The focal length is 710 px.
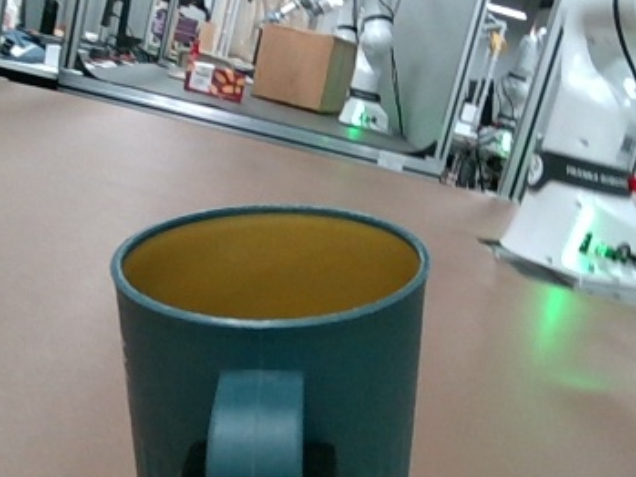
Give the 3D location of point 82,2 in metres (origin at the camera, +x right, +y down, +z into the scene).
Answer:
(-0.685, -0.689, 2.018)

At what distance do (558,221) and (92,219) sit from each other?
547 mm

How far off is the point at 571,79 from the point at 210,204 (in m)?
0.47

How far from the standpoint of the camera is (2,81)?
1.45 meters

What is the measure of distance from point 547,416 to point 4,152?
650 millimetres

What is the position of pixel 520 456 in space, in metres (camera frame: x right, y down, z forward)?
(0.110, 0.118, 0.388)

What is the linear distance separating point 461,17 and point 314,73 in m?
0.80

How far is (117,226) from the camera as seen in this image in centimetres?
62.5

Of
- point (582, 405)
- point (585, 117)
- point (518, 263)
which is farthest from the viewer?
point (518, 263)

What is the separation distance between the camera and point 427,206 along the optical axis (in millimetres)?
1193

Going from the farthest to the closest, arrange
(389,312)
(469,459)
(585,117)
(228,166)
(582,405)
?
1. (228,166)
2. (585,117)
3. (582,405)
4. (469,459)
5. (389,312)

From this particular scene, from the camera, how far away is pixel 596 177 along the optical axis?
0.85 m

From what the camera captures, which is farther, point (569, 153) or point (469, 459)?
point (569, 153)

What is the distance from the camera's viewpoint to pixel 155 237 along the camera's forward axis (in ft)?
0.58

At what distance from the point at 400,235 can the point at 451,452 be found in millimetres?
228

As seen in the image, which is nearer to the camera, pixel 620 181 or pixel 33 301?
pixel 33 301

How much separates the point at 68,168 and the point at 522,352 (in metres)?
0.54

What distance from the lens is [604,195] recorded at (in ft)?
2.82

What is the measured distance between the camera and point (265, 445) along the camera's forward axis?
0.399ft

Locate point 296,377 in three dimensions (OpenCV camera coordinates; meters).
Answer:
(-0.004, 0.026, 0.134)

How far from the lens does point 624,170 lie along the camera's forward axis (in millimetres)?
856

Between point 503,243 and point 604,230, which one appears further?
point 503,243

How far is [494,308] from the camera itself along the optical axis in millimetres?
667
